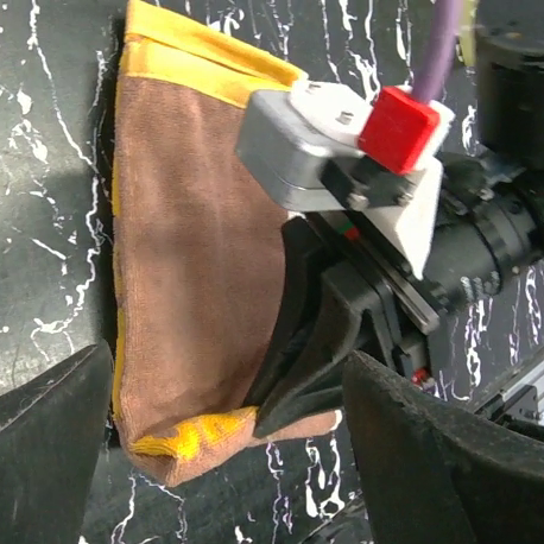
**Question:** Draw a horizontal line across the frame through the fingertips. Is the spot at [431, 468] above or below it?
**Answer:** below

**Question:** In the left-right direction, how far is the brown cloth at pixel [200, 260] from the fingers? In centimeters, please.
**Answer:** 1.5 cm to the left

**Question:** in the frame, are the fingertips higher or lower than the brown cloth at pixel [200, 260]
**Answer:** lower

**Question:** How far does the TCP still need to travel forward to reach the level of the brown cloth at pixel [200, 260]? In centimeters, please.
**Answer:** approx. 10.6 cm

